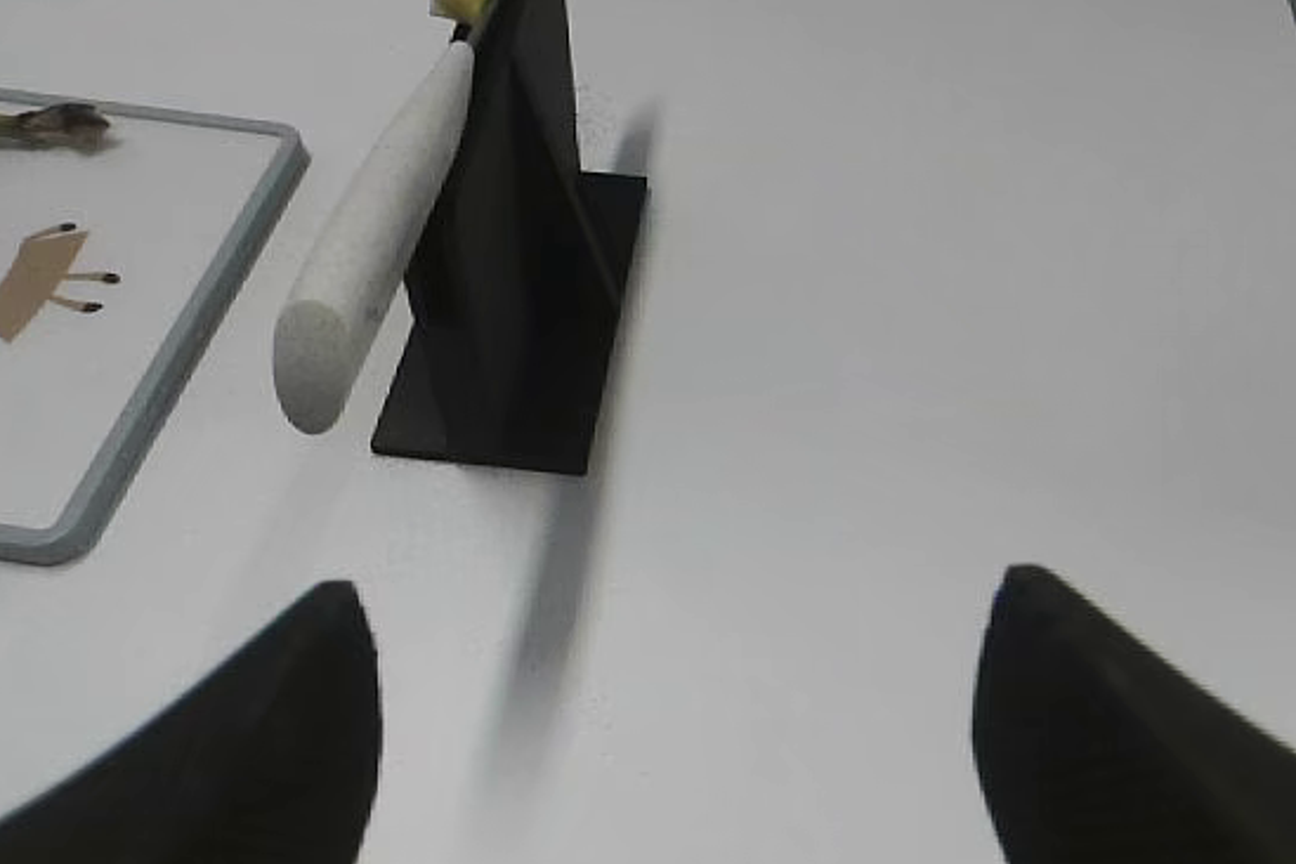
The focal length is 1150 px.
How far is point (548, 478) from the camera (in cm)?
43.7
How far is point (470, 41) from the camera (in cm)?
37.0
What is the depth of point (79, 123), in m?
0.524
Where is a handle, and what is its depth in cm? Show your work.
Pixel: (371, 220)
Endpoints: (332, 213), (411, 250)
Apparent span = sqrt((411 - 332)^2 + (250 - 213)^2) = 87 px
Physical span: about 2.1 cm
Distance from the camera = focal length * physical span / apparent span = 1150 * 2.1 / 87 = 27.8 cm
